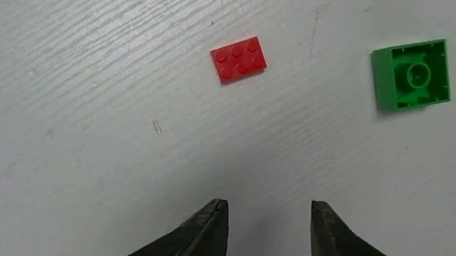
In the image, the sideways direction toward the green brick located at column 409, row 72 for the gripper is right.
From the camera's view, relative to the red lego located at column 239, row 59, the green brick located at column 409, row 72 is on the right.
